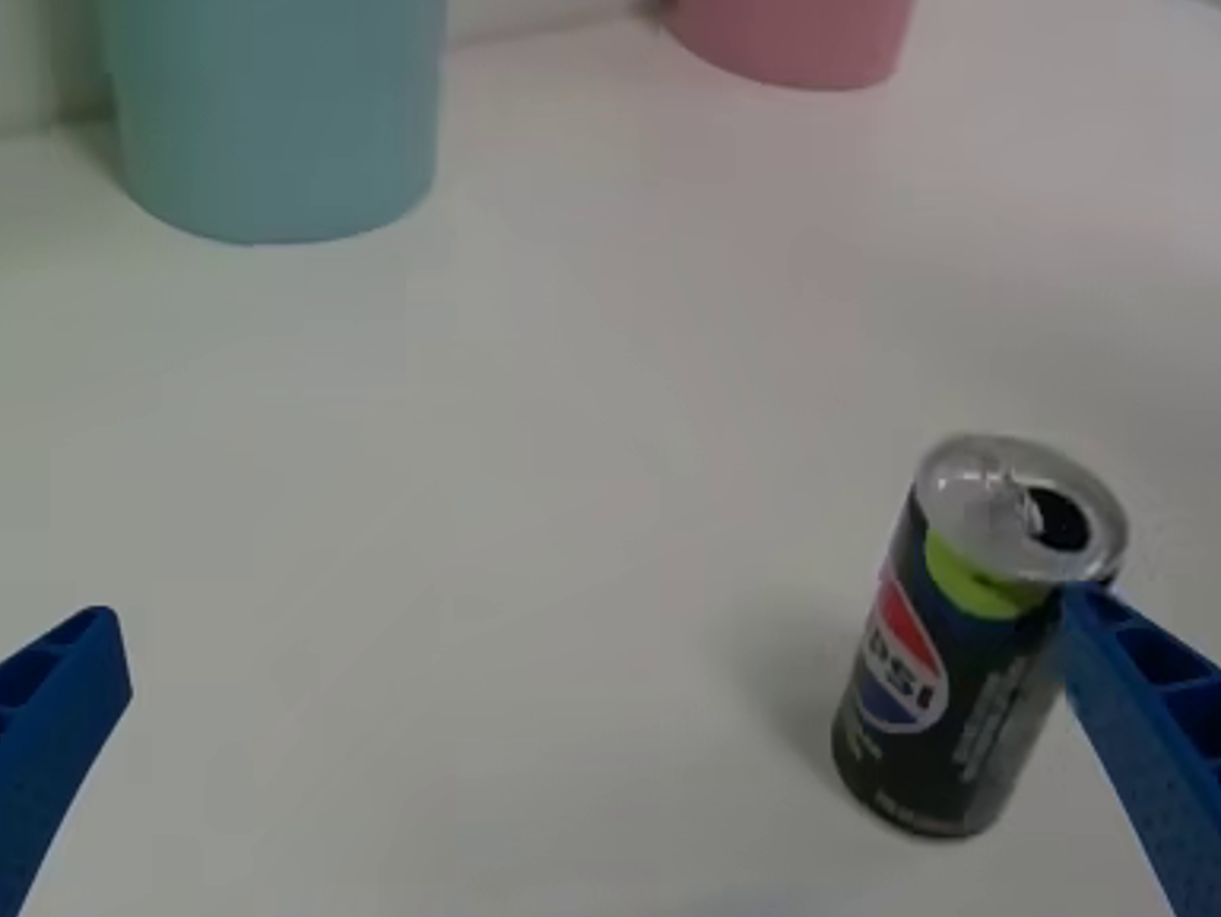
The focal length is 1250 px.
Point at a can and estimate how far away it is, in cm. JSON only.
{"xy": [978, 648], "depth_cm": 30.1}
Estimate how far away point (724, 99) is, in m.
0.751
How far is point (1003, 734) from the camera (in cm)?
31.6
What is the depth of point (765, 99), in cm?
75.7
